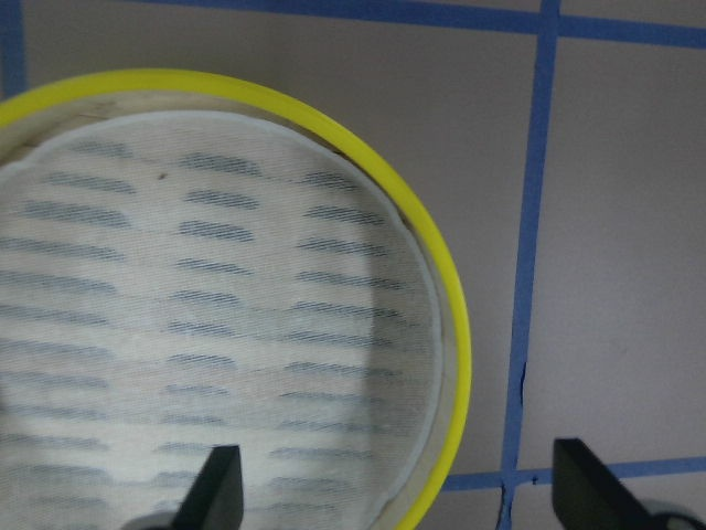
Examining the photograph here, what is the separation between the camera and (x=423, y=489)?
0.769 feet

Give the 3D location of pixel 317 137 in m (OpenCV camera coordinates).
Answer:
(-0.019, -0.054, 0.224)

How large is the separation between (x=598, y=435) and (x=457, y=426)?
11.2 cm

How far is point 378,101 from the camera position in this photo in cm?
23.2

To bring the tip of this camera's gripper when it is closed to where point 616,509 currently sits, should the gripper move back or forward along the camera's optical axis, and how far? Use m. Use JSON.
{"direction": "back", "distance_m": 0.049}

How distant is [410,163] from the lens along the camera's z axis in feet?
0.788

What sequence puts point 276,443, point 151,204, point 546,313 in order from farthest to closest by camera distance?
point 546,313, point 276,443, point 151,204

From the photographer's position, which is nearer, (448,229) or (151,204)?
(151,204)

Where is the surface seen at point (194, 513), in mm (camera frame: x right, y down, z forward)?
(-36, 55, 110)

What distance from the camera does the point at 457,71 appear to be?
235 mm

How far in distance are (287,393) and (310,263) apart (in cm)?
6.2

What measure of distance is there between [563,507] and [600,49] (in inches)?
8.20

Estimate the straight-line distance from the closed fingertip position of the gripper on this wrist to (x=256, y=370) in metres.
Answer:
0.093

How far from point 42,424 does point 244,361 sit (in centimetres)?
8.9

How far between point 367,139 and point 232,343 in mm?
111

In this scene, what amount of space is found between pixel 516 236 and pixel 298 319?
116 millimetres

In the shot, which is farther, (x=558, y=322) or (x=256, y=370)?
(x=558, y=322)

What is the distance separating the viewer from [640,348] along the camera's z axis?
0.922ft

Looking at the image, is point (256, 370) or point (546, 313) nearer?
point (256, 370)

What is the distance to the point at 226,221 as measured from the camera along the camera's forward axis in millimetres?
220

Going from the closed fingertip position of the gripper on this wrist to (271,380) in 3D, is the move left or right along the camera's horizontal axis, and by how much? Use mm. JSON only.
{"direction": "left", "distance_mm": 51}

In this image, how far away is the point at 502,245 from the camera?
0.256 m

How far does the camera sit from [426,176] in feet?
0.795

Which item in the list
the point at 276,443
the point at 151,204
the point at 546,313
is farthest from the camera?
the point at 546,313

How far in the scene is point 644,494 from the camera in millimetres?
301

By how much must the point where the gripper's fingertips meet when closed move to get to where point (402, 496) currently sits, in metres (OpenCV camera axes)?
(0.010, 0.056, 0.093)

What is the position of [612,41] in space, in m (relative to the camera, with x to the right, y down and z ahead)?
(0.122, -0.106, 0.244)
